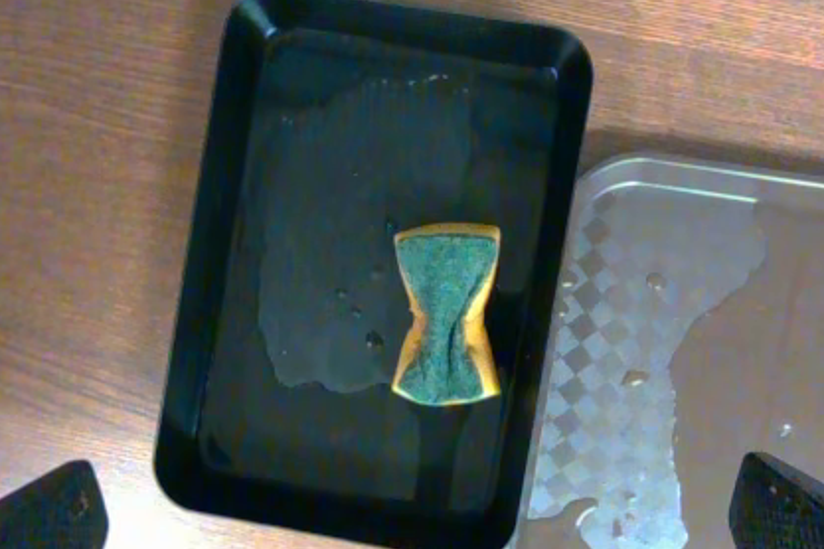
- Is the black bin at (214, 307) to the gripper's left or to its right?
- I'm going with left.
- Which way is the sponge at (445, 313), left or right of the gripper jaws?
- That's right.
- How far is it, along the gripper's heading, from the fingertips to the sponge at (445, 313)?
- 21.5 centimetres along the approach axis.
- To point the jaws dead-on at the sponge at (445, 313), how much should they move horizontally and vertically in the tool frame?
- It's 1.2 centimetres right and 9.4 centimetres down.
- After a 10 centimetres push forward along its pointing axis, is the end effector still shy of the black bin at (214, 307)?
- yep
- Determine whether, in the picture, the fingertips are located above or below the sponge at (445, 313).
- In the picture, the fingertips are below the sponge at (445, 313).
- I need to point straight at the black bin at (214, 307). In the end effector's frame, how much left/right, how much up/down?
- You'd move 11.6 centimetres left and 10.5 centimetres down.
